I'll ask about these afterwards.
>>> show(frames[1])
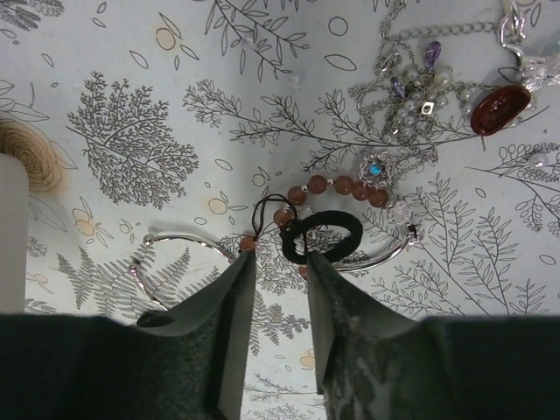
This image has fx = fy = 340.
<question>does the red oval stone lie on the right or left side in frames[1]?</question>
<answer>right</answer>
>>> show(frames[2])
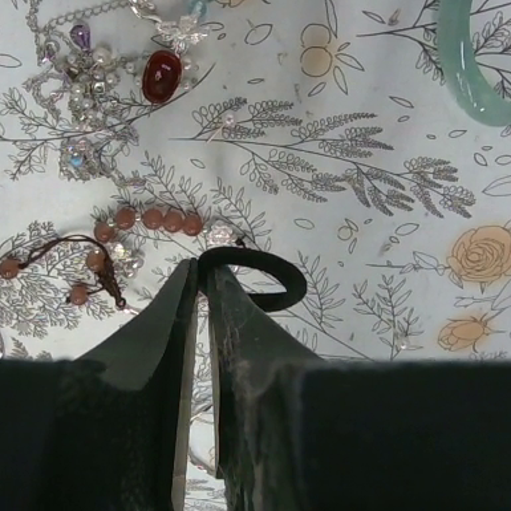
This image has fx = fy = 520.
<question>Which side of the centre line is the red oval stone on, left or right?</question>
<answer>left</answer>
